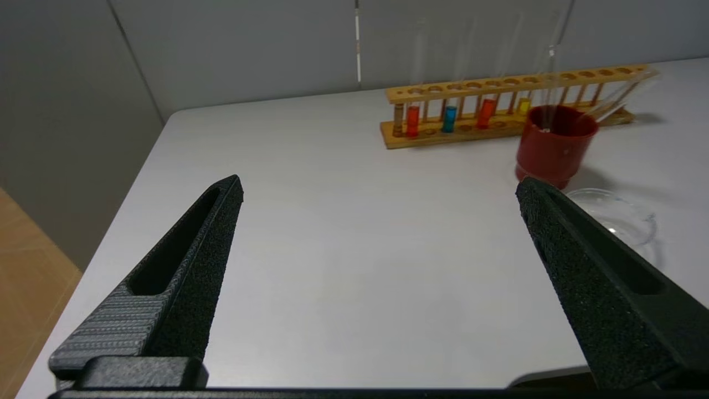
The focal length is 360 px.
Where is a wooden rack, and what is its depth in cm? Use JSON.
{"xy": [589, 79], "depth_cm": 52.1}
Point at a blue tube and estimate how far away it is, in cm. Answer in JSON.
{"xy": [451, 110], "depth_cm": 53.6}
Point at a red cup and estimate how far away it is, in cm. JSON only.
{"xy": [552, 150], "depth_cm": 43.0}
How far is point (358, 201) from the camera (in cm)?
47.0
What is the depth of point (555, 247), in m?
0.103
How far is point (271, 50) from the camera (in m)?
0.668
